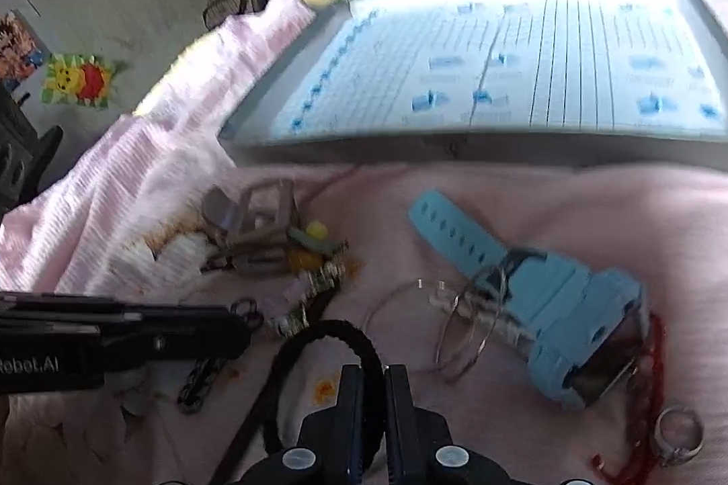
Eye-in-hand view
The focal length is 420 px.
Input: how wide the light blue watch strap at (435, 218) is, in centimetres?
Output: 2.1cm
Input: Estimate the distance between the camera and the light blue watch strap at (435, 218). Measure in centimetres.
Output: 18.1cm
